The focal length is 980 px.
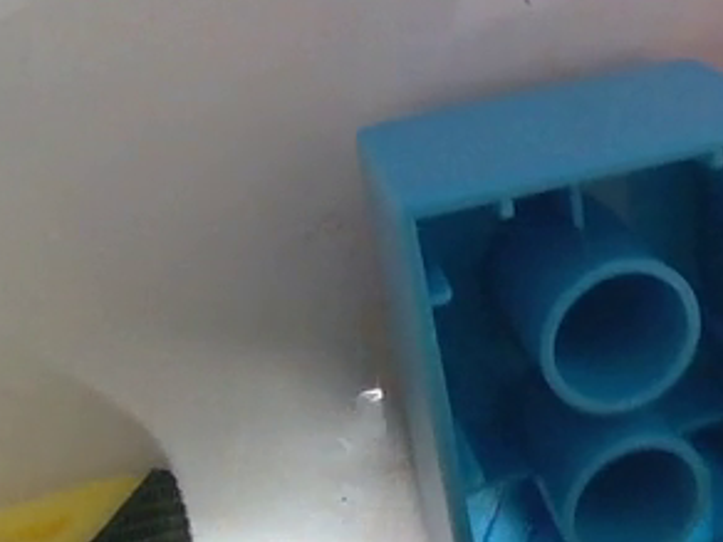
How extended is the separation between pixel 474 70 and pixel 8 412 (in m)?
0.051

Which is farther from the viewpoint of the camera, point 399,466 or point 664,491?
point 399,466

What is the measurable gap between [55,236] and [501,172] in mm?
41

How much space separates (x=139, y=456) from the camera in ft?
0.315

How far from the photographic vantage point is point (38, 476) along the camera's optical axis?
9.5 centimetres

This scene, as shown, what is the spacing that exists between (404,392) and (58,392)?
0.031 meters

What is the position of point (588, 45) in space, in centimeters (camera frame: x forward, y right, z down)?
(8.6, 2.1, -2.1)

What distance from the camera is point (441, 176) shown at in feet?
0.217

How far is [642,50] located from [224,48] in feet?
0.124

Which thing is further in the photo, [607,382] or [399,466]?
[399,466]

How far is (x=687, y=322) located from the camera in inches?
2.80

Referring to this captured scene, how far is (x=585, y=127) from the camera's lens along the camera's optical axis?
69 mm

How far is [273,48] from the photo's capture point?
3.22 inches

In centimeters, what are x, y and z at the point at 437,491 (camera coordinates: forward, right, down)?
(7.9, 0.6, 1.7)

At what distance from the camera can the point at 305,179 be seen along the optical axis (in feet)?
0.286

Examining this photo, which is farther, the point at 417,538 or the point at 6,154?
the point at 417,538

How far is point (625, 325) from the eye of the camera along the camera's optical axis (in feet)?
0.250

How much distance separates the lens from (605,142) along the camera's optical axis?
67 mm

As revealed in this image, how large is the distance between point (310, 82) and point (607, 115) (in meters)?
0.026

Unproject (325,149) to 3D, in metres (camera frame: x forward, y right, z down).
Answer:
(0.086, -0.003, -0.011)

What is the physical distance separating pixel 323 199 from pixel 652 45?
0.034 meters
